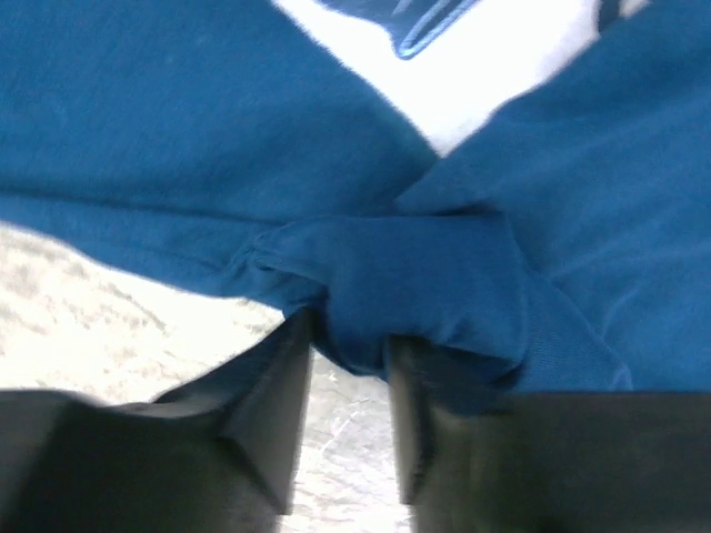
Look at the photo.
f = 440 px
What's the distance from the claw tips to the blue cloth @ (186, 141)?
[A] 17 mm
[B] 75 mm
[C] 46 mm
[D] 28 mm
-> B
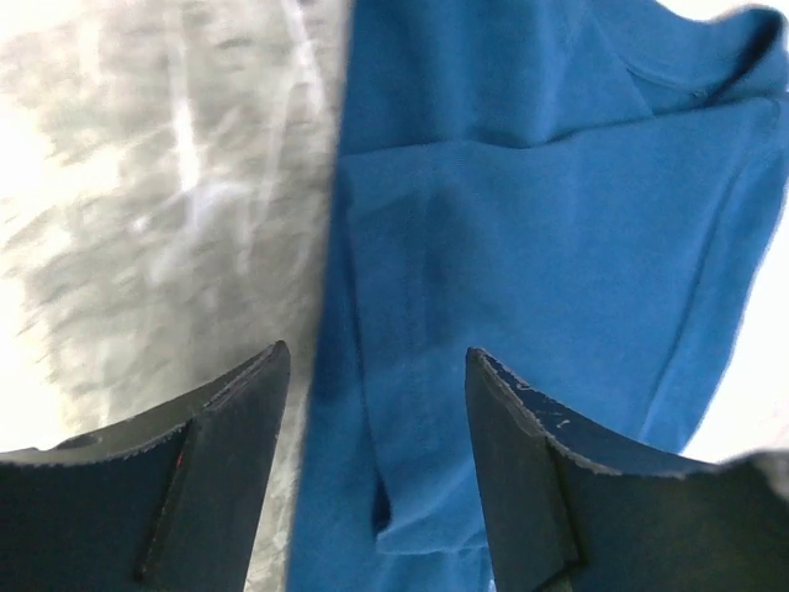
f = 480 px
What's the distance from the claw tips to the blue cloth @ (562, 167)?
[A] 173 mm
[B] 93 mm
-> B
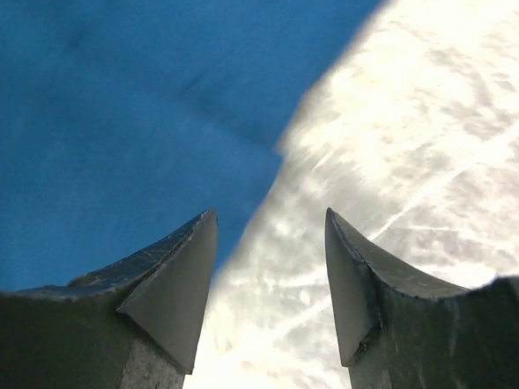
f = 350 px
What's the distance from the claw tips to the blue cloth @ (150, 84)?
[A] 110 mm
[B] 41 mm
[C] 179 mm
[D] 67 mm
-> A
